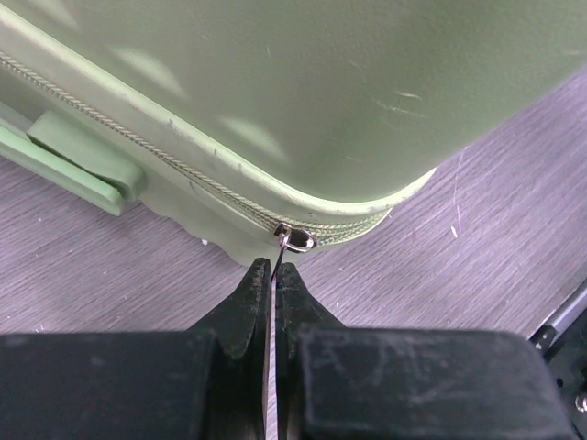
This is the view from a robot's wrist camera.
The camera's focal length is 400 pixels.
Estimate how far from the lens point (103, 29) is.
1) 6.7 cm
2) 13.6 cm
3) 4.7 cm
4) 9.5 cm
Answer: 4)
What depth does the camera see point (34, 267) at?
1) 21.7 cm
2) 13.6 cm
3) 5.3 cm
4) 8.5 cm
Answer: 1)
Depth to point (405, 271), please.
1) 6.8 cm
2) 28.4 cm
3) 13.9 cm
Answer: 2)
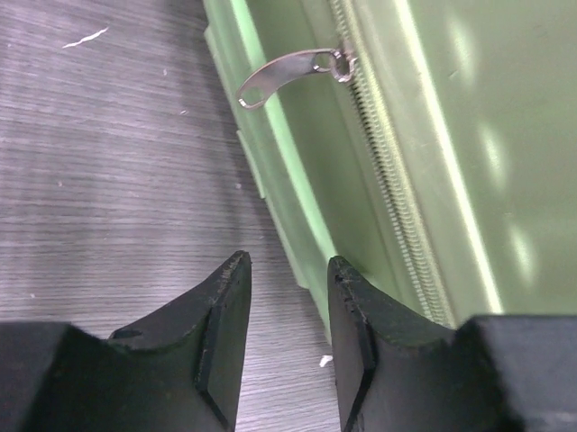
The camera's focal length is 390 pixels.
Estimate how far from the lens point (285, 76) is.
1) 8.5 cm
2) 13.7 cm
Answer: 2)
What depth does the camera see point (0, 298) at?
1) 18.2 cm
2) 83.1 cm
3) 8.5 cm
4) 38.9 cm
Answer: 1)
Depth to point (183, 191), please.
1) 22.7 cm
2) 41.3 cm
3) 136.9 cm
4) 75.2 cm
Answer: 1)
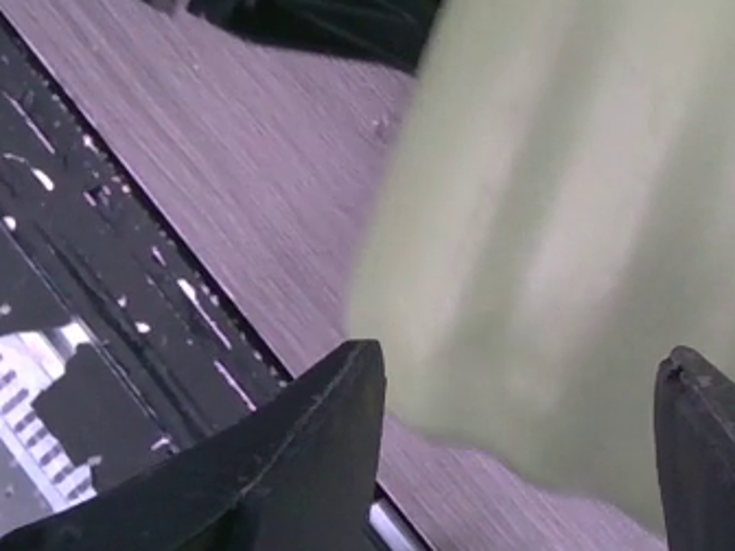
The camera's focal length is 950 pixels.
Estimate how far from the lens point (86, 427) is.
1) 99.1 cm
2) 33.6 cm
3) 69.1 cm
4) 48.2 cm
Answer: 4)
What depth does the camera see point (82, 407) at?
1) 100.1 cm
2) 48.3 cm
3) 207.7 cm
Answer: 2)
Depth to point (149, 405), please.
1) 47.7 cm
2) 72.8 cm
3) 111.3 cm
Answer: 1)
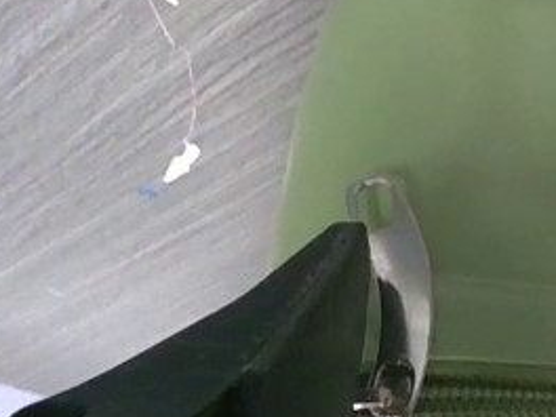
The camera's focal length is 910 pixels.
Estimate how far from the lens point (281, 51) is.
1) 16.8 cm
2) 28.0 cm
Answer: 2)
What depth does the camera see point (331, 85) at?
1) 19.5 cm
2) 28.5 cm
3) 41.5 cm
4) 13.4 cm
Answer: 1)
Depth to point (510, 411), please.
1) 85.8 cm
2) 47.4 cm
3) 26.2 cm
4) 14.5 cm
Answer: 4)
